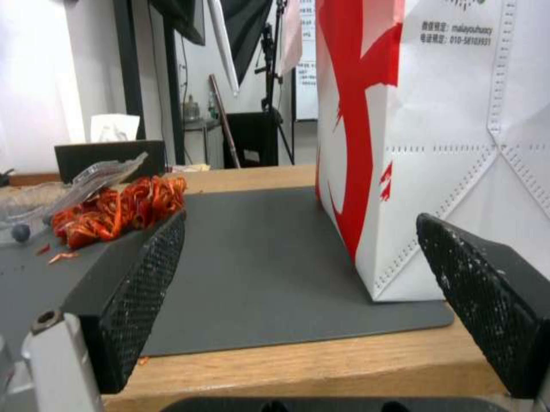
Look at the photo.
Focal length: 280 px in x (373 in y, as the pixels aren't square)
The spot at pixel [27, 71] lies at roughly 26.8 in from the camera.
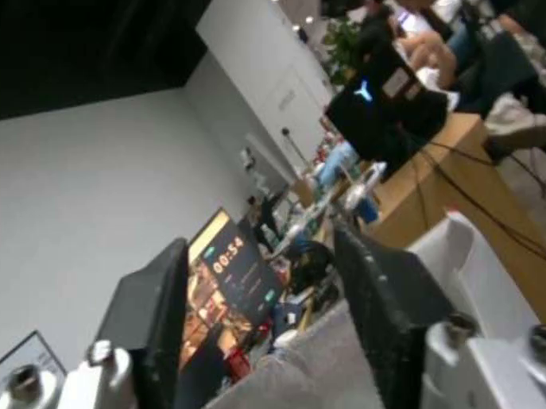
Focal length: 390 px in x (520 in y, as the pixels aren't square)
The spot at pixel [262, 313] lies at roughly 57.8 in from the camera.
